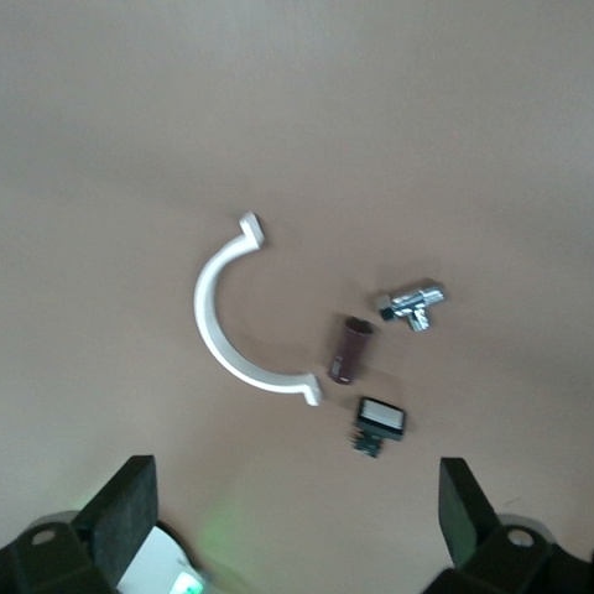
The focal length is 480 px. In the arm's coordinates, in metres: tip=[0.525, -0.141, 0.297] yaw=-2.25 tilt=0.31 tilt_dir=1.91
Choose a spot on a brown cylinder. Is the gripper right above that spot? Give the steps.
Brown cylinder: pixel (358, 331)
Going straight down, the gripper lands at: (370, 256)
Offset right in the picture ~ -0.009 m
Offset up in the picture ~ -0.067 m
Picture right, in the arm's axes = (cos(yaw), sin(yaw)) = (cos(-2.25), sin(-2.25)) = (-0.628, -0.778)
Picture up, in the arm's axes = (-sin(yaw), cos(yaw)) = (0.778, -0.628)
Move = offset right * picture right + offset up * picture up = -0.009 * (-0.628, -0.778) + (-0.067) * (0.778, -0.628) = (-0.046, 0.049) m
Goal = tip + move = (0.525, -0.141) + (-0.046, 0.049) = (0.479, -0.092) m
Distance to move = sqrt((-0.046)**2 + 0.049**2) = 0.067 m
Lined up (within 0.02 m)? 0.067 >= 0.02, so no
